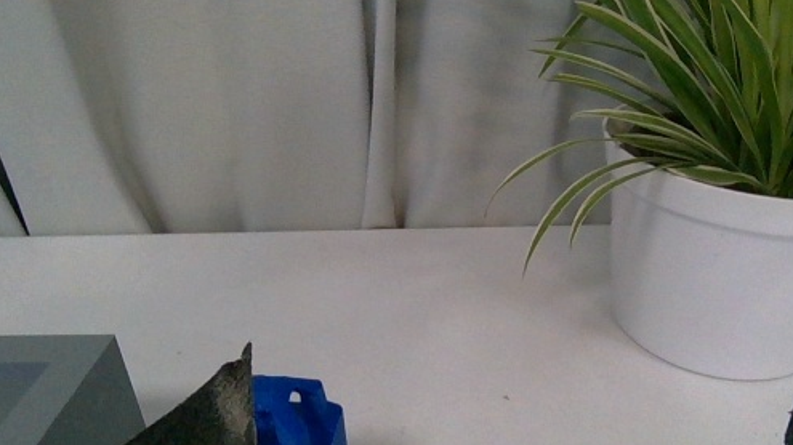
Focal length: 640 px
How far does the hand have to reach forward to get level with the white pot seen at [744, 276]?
8.9 inches.
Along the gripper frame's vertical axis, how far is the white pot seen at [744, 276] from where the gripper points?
Down: 4.4 inches.
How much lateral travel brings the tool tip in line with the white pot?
Right: 5.9 inches.
